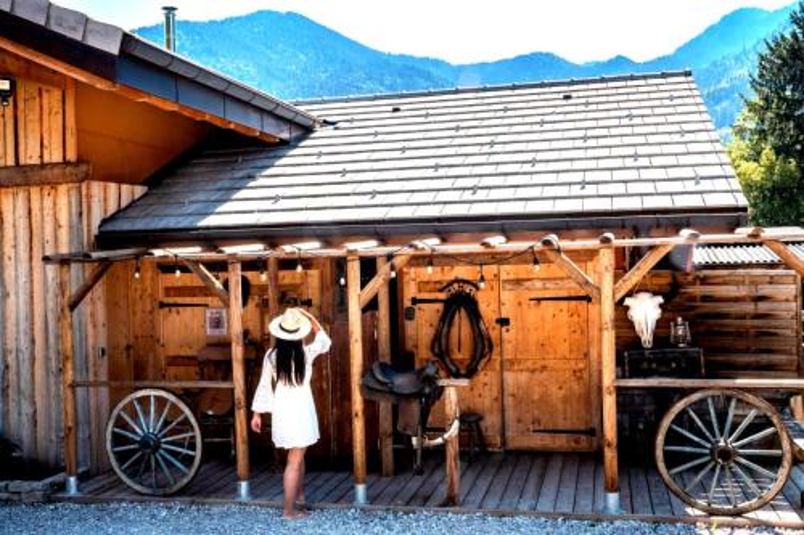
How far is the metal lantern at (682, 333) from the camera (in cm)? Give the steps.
Opposite edges: (680, 316), (680, 347)
Actual size ≈ 36.2 cm
Apparent size = 347 - 316 = 31 px
Focal length ≈ 850 px
Depth = focal length * actual size / apparent size = 850 * 36.2 / 31 = 992.6 cm
